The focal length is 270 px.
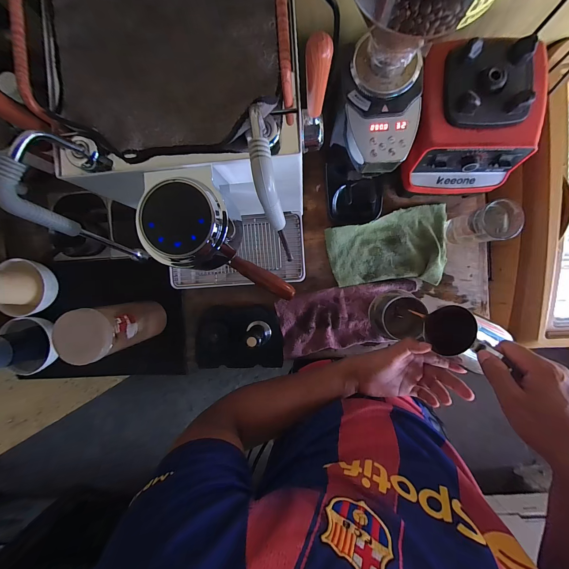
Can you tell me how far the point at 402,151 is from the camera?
36.8cm

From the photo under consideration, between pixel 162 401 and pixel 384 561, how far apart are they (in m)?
1.65

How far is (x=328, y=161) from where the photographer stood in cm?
54.5

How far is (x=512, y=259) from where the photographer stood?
63.1 centimetres

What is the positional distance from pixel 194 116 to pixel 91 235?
207mm

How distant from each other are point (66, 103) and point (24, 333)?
22.17 inches

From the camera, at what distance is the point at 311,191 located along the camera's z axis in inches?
23.91

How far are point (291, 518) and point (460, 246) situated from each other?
0.60 m

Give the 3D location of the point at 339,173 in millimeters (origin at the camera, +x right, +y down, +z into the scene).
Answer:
(114, -230, 552)

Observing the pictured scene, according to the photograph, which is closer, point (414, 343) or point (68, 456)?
point (414, 343)

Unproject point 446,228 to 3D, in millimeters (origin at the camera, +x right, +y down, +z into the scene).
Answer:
(351, -122, 578)

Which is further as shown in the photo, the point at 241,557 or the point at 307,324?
the point at 307,324

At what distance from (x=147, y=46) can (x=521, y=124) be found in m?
0.54

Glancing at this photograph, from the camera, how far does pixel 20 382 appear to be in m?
0.65

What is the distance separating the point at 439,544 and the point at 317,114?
17.35 inches

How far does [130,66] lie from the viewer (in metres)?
0.30

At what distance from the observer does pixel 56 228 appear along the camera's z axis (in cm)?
29.7

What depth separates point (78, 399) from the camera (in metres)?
0.81

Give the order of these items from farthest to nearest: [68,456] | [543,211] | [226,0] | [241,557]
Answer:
1. [68,456]
2. [543,211]
3. [226,0]
4. [241,557]

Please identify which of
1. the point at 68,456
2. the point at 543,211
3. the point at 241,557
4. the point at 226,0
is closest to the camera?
the point at 241,557

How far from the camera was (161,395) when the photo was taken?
1.57 m

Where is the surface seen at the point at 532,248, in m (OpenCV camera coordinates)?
(0.531, -0.078, 0.571)

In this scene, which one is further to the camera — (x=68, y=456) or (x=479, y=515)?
(x=68, y=456)
